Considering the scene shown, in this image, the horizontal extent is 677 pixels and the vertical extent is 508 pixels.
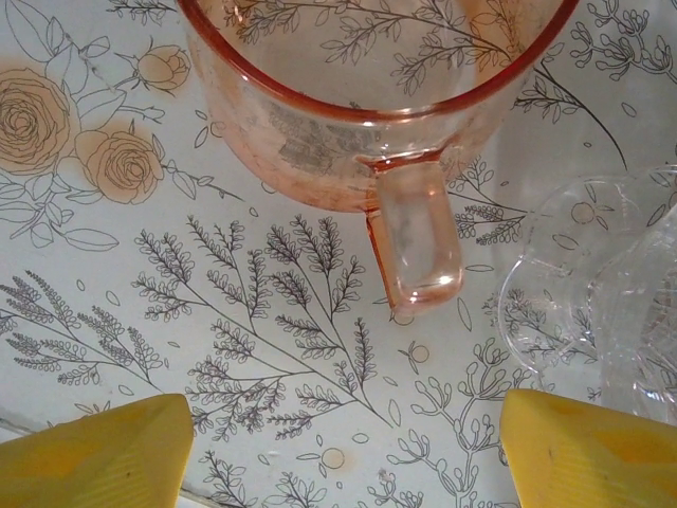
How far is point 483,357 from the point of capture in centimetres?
16.1

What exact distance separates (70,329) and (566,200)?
197 mm

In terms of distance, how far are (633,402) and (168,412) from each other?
0.174m

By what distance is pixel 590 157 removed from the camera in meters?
0.154

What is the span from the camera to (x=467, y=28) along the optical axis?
15.0 cm

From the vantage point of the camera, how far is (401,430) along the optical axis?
0.537 feet

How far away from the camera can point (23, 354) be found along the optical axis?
0.525 feet

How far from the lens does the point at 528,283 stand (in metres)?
0.158

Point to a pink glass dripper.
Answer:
(370, 95)

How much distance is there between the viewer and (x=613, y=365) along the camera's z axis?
0.530 ft

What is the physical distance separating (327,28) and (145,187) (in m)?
0.090

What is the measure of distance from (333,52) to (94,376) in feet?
0.506

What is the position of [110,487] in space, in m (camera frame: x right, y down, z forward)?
(-0.036, 0.036, 0.063)

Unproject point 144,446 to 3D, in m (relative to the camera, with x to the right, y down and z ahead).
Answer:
(-0.035, 0.034, 0.073)

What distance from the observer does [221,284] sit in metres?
0.158
